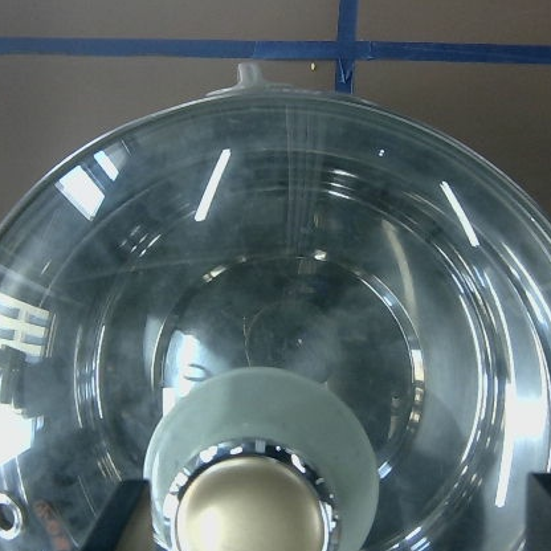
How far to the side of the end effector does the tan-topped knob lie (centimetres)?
2.2 centimeters to the left
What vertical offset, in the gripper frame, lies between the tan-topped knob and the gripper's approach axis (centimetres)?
0.4 centimeters down
